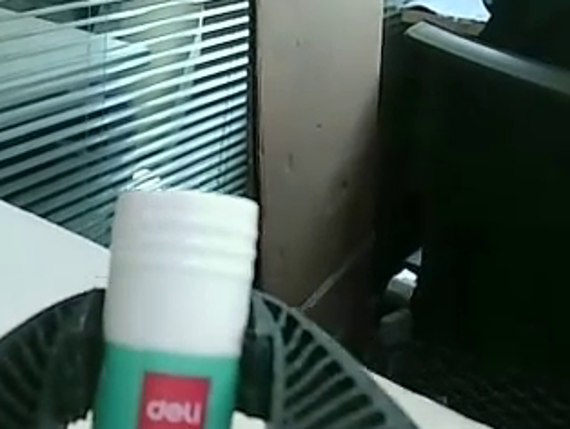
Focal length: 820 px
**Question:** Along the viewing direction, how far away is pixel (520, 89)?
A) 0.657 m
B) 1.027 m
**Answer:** A

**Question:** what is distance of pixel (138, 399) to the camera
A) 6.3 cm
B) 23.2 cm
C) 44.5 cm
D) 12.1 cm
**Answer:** D

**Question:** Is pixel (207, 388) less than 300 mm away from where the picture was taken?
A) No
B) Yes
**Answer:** B

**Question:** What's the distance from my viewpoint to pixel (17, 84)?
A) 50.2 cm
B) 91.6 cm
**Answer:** B

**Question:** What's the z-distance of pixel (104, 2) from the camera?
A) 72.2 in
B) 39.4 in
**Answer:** B

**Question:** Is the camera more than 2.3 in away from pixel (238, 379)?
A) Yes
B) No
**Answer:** A

